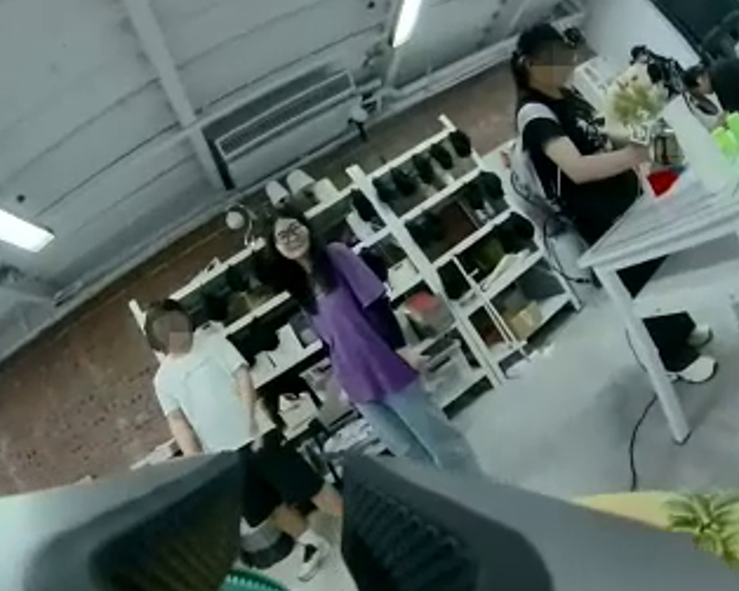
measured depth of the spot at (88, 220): 2.3 m
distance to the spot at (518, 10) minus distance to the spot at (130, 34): 2.1 m
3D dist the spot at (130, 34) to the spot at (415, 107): 3.0 m
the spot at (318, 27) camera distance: 2.3 m
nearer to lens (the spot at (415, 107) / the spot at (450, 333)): the spot at (450, 333)
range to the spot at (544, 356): 2.6 m
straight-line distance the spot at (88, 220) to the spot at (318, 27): 2.4 m
